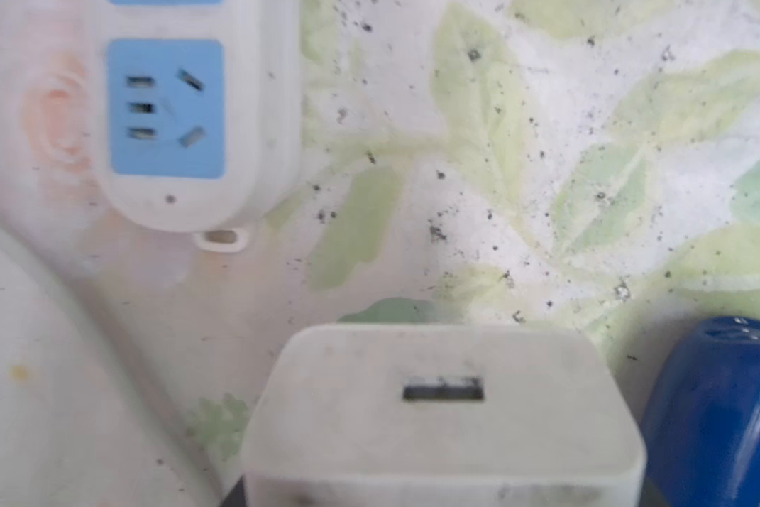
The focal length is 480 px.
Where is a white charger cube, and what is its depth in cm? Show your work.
Position in the image: (442, 451)
Opposite edges: (244, 476), (642, 476)
Size in pixels = 642 - 244 = 398 px
Real size ~ 5.5 cm
Distance = focal length * real size / size in pixels = 480 * 5.5 / 398 = 6.6 cm
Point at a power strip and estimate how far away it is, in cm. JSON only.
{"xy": [196, 140], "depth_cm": 13.2}
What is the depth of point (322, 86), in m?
0.15
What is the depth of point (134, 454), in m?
0.18
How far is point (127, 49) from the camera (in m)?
0.13
